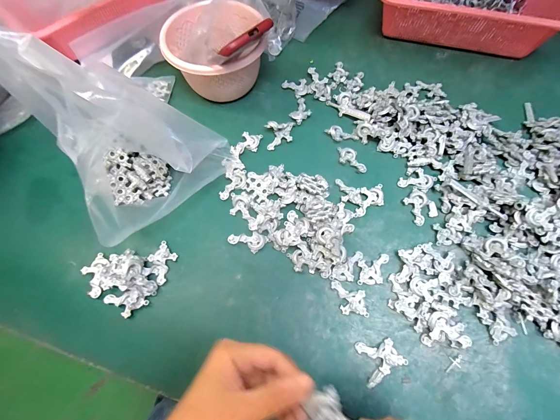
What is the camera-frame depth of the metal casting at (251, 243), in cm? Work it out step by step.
Edges: (230, 234), (262, 247)
Real size parallel to the image plane ≈ 4.3 cm
Size in the image = √((262 - 230)² + (247 - 234)²) = 35 px
Focal length ≈ 280 px
Depth = focal length · real size / size in the image = 280 · 4.3 / 35 = 34.4 cm
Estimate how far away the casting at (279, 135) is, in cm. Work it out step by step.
Edges: (264, 125), (294, 125)
Real size parallel to the image plane ≈ 4.4 cm
Size in the image = 294 - 264 = 30 px
Depth = focal length · real size / size in the image = 280 · 4.4 / 30 = 41.1 cm
